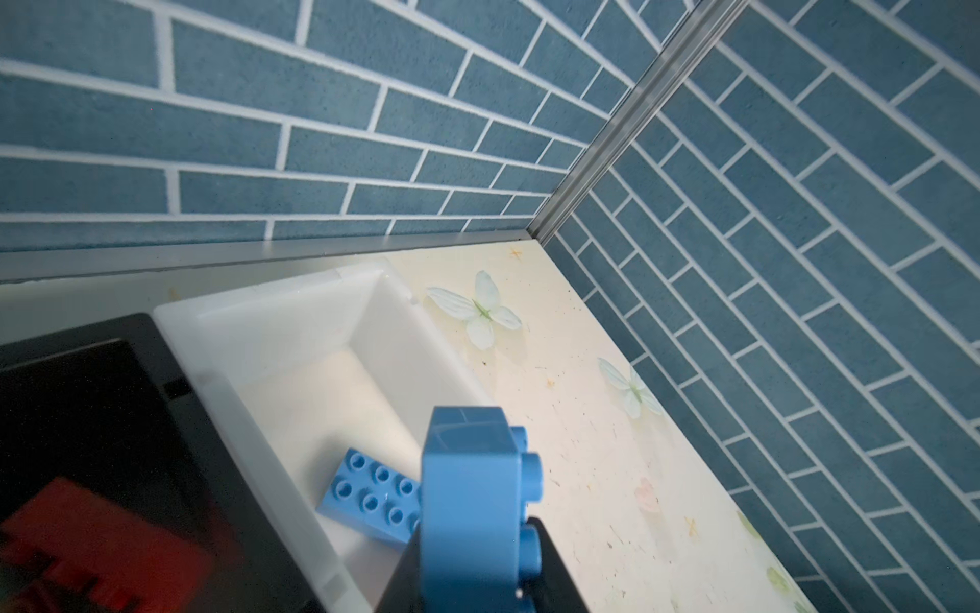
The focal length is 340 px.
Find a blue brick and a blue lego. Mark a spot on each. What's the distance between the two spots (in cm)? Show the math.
Blue brick: at (73, 194), depth ≈ 19.6 cm
Blue lego: at (372, 496), depth ≈ 19.2 cm
Difference in the image plane ≈ 23.5 cm
Depth difference = 19.6 − 19.2 = 0.4 cm
Total distance = √(difference in the image plane² + depth difference²) = √(23.5² + 0.4²) = 23.5 cm
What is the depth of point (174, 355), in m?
0.132
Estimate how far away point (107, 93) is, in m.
0.172
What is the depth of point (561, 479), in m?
0.308
